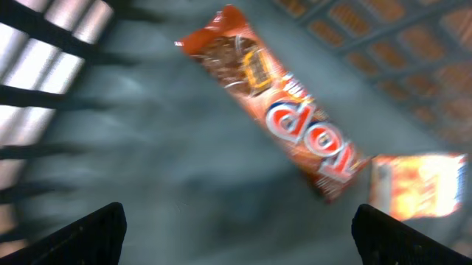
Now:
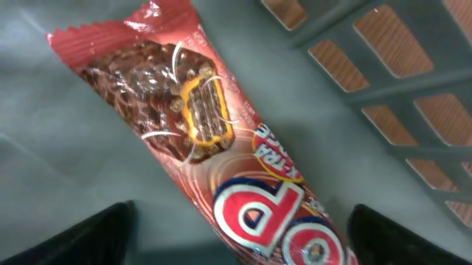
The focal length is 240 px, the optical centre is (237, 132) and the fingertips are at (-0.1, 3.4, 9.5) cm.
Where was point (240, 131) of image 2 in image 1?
[274, 78]
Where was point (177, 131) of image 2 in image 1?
[243, 81]
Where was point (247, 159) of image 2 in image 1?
[280, 92]
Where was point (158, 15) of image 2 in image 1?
[223, 20]
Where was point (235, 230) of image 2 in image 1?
[278, 130]
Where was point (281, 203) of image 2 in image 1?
[301, 114]
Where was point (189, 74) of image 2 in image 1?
[246, 50]
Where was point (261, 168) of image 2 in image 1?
[287, 97]
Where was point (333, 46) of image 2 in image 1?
[321, 22]
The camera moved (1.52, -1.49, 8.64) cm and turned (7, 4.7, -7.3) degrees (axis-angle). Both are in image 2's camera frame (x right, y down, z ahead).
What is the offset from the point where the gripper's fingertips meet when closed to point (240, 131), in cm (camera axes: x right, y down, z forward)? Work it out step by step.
In image 1: (274, 78)
Lens distortion: small
Without the rotation = (274, 78) rotated by (-7, -4.7, 7.3) degrees = (258, 112)
Shift in y = 112 - 131 = -19 px
Pixels from centre = 112 - 132 = -20 px
Depth = (focal length * move down - pixels from centre * move ahead) / shift = (240 * (-1.49) - (-20) * 8.64) / (-19) = (-357.6 - (-172.8)) / (-19) = -184.8 / (-19) = 9.7 cm
Right of the camera = (x - centre x) * depth / focal length = (240 - 237) * 9.7 / 240 = 0.1 cm
Down from the camera = (y - centre y) * depth / focal length = (131 - 132) * 9.7 / 240 = 0.0 cm
From the fingertips = (right, down, depth) - fingertips = (0.1, 0.0, 9.7) - (-0.1, 3.4, 9.5) = (0.2, -3.4, 0.2) cm
Between the fingers? no
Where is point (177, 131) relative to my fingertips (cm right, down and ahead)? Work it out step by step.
In image 1: (243, 81)
Lens distortion: small
Without the rotation = (243, 81) rotated by (-7, -4.7, 7.3) degrees = (228, 111)
Shift in x = 228 - 177 = 51 px
Pixels from centre = 228 - 237 = -9 px
Depth = (focal length * move right - pixels from centre * move ahead) / shift = (240 * 1.52 - (-9) * 8.64) / 51 = (364.8 - (-77.76)) / 51 = 442.56 / 51 = 8.7 cm
Right of the camera = (x - centre x) * depth / focal length = (177 - 237) * 8.7 / 240 = -2.2 cm
Down from the camera = (y - centre y) * depth / focal length = (131 - 132) * 8.7 / 240 = 0.0 cm
From the fingertips = (right, down, depth) - fingertips = (-2.2, 0.0, 8.7) - (-0.1, 3.4, 9.5) = (-2.1, -3.4, -0.8) cm
Between the fingers? no
